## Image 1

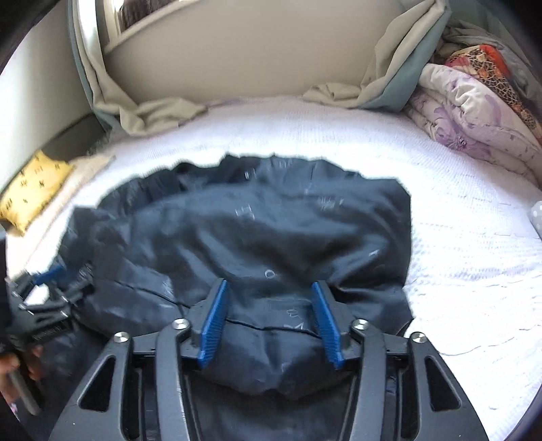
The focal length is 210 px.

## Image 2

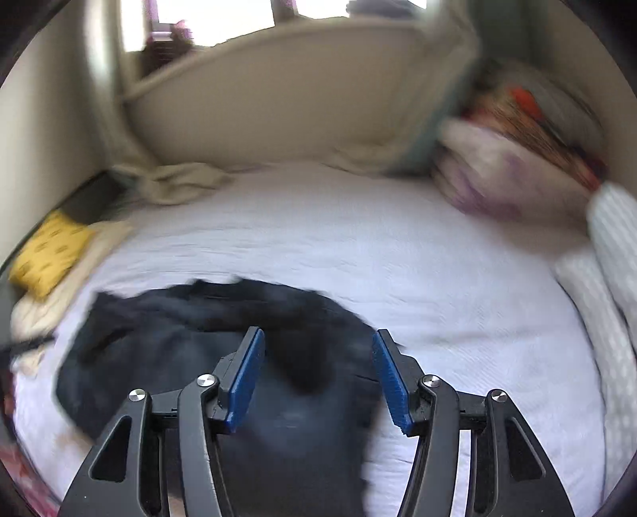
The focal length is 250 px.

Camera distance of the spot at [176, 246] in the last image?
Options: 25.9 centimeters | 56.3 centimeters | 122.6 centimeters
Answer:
56.3 centimeters
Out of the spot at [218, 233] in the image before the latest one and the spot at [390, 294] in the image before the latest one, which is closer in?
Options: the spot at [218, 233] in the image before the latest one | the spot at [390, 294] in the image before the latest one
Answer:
the spot at [390, 294] in the image before the latest one
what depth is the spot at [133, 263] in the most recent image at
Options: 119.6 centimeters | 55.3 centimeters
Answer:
55.3 centimeters
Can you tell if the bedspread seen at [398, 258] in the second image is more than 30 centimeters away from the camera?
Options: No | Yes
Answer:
Yes
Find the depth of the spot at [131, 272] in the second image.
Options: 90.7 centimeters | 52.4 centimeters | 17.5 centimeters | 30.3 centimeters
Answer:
52.4 centimeters
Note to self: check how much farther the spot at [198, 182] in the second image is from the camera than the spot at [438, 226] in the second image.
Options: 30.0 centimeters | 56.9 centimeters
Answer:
30.0 centimeters
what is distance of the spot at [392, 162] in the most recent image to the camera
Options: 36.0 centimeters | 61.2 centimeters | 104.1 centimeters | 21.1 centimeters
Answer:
61.2 centimeters
